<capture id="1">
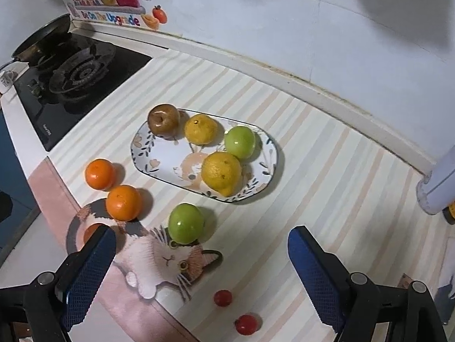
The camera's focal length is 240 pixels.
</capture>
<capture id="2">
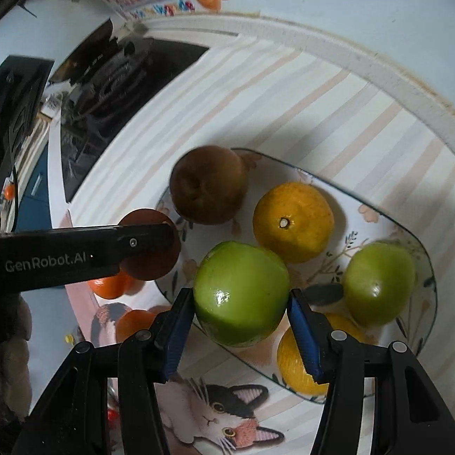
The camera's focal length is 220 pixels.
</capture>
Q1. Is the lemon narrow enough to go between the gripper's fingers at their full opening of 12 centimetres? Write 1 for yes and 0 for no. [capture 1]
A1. 1

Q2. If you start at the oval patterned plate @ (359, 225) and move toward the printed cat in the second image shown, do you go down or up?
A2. down

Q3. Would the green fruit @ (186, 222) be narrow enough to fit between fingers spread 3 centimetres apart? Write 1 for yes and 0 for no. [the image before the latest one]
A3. 0

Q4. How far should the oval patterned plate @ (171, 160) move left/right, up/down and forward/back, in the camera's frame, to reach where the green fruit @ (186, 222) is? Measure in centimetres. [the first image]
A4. right: 3.5 centimetres, down: 9.0 centimetres, back: 11.3 centimetres

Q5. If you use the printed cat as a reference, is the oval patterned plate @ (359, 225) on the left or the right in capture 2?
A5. right

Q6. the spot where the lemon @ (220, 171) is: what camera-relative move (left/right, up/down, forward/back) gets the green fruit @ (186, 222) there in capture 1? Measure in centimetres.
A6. right: 5.1 centimetres, up: 7.4 centimetres, forward: 1.6 centimetres

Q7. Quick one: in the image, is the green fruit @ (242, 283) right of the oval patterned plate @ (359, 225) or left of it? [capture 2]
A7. left

